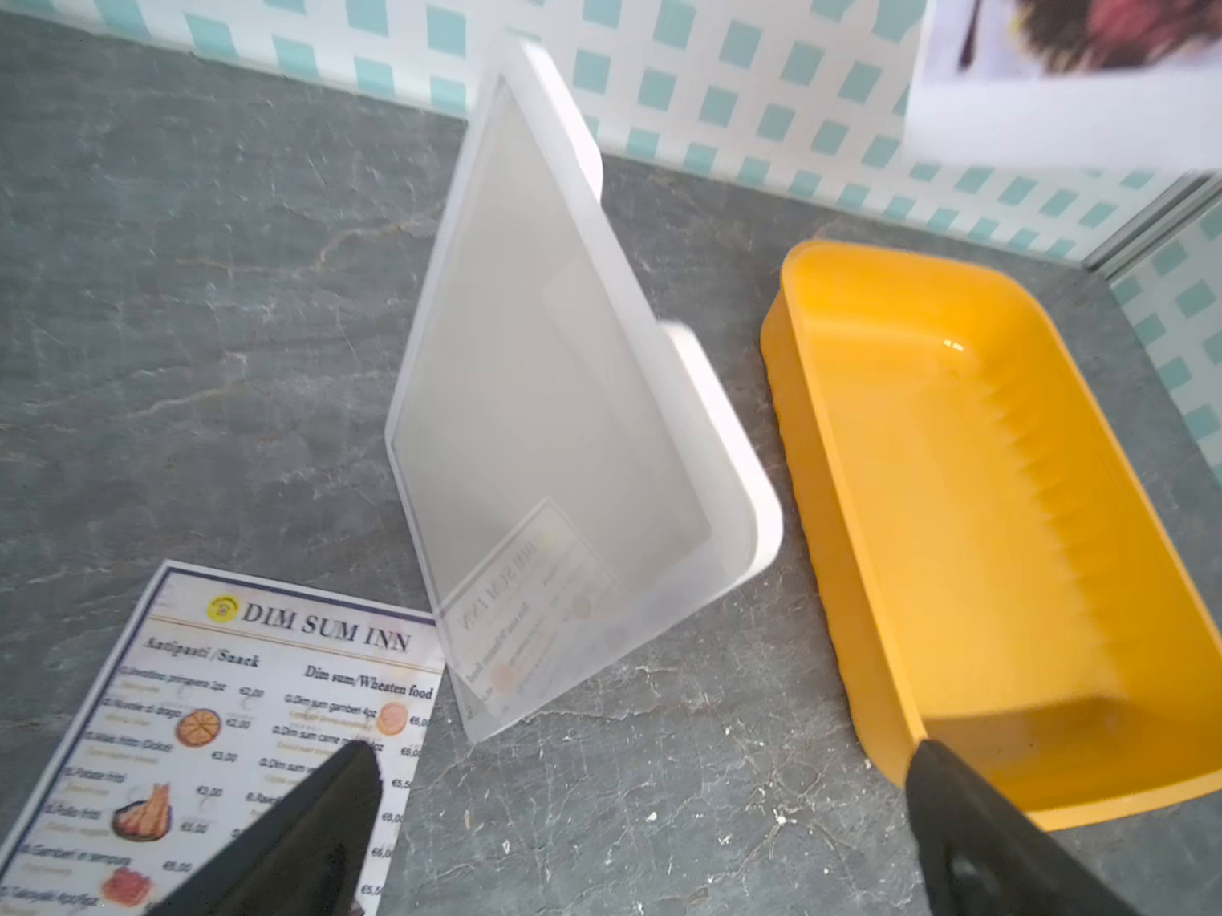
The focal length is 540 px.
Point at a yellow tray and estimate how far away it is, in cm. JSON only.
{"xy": [1023, 630], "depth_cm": 38.2}
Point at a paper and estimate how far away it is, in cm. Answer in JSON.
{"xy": [252, 670], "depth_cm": 25.0}
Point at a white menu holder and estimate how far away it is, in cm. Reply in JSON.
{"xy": [590, 499], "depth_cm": 15.2}
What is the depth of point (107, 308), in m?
0.305
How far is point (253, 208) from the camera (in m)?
0.361
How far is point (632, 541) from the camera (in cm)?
13.8
